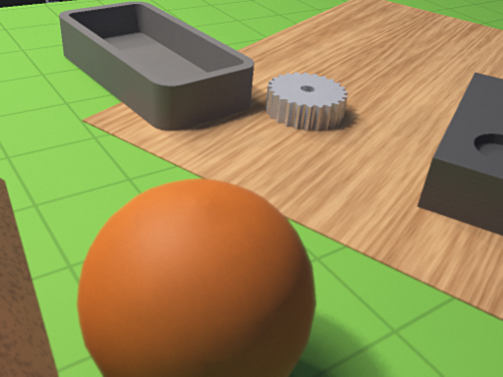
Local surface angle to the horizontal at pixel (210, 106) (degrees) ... 90
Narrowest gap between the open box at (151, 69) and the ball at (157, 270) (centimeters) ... 11.9
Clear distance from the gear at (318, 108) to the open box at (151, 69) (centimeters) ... 0.9
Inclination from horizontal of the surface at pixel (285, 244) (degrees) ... 41
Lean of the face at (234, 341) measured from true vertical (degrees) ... 27
